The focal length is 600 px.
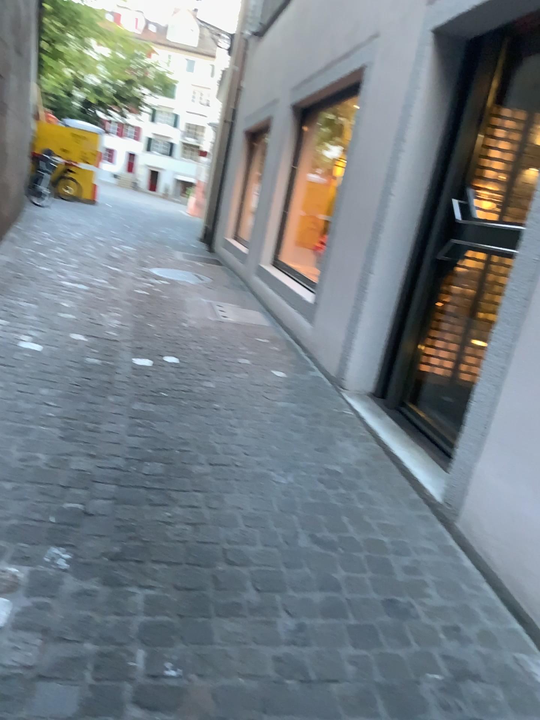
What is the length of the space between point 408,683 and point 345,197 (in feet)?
11.4

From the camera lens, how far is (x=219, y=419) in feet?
9.95

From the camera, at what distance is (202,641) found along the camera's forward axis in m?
1.57

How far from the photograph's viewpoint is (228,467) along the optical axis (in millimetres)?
2539

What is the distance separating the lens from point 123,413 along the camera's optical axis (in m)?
2.89

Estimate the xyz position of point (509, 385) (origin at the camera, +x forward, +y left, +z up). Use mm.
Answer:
(2047, -824, -114)

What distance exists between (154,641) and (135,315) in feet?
11.8

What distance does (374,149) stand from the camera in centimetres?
383

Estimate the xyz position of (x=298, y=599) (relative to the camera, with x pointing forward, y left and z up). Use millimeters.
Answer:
(1794, -88, -743)

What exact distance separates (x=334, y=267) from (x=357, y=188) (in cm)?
57

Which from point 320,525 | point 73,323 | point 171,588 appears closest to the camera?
point 171,588

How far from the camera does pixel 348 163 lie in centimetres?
447

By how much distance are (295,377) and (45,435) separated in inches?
73.0

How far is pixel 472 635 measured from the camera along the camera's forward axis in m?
1.76

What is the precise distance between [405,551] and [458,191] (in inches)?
79.1

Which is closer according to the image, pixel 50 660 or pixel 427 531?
pixel 50 660

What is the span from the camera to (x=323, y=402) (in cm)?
356

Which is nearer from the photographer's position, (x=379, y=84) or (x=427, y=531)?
(x=427, y=531)

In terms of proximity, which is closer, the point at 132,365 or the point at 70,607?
the point at 70,607

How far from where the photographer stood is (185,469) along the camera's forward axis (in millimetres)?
2451

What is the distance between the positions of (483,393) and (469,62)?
1969 millimetres

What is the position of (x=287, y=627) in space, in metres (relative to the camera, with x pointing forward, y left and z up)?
(1.67, -0.05, -0.77)

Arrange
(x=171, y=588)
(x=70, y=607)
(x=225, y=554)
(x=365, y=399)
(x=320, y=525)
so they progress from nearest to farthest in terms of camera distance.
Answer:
(x=70, y=607) < (x=171, y=588) < (x=225, y=554) < (x=320, y=525) < (x=365, y=399)
